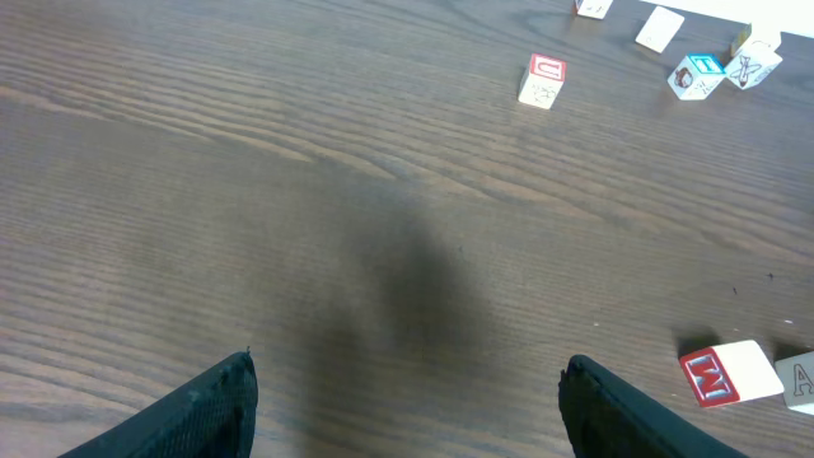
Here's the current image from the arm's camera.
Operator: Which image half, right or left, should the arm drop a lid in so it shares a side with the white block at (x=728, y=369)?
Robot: right
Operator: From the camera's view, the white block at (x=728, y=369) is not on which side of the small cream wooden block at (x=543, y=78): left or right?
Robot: left
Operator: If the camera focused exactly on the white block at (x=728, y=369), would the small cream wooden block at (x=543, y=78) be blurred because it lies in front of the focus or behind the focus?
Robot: behind the focus
